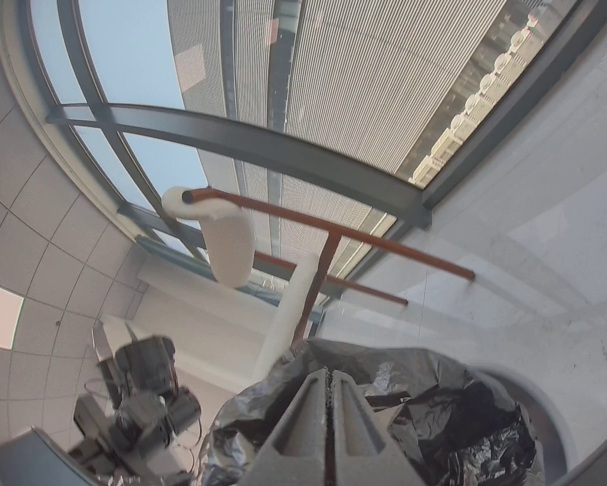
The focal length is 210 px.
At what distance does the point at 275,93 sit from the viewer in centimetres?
61.5

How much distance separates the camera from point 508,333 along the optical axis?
0.833 ft

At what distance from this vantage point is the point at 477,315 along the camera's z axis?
13.84 inches

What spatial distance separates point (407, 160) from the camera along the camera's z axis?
2.112 feet

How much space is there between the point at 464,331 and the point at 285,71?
847 millimetres

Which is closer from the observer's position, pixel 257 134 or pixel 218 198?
pixel 218 198

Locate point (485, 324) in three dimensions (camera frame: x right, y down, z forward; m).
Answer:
(0.372, 0.163, 0.318)

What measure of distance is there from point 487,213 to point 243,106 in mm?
831

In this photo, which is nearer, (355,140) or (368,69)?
(368,69)

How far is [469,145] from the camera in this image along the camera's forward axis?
0.479m

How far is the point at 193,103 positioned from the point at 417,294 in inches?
43.24

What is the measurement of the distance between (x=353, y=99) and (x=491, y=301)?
63.9 centimetres

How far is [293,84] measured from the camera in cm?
57.6

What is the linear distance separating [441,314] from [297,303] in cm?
42.0

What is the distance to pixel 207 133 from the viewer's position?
2.369 feet

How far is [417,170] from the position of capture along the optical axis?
2.158ft

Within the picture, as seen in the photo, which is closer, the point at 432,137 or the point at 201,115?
the point at 432,137

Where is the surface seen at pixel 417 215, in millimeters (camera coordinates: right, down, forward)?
(383, -102, 657)

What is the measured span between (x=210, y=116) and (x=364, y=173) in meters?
0.625

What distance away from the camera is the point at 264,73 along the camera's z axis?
1.855 feet

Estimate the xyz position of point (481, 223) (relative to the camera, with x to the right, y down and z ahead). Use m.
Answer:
(0.451, -0.061, 0.429)
